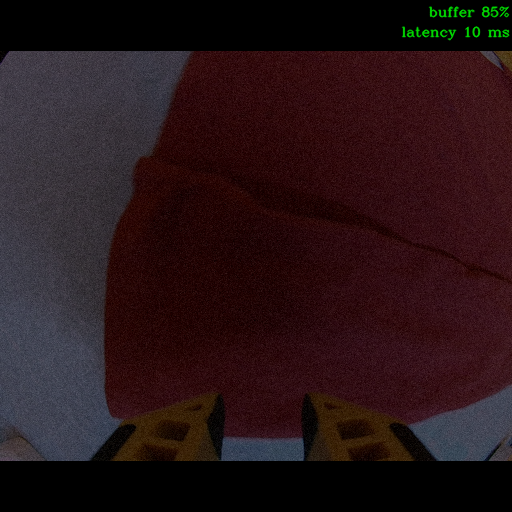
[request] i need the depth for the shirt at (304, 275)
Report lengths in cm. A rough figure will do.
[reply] The distance from the camera to the shirt at (304, 275) is 12 cm.
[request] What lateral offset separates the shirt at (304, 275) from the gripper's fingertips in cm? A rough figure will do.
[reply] The sideways correction needed to align the end effector with the shirt at (304, 275) is 3 cm to the right.
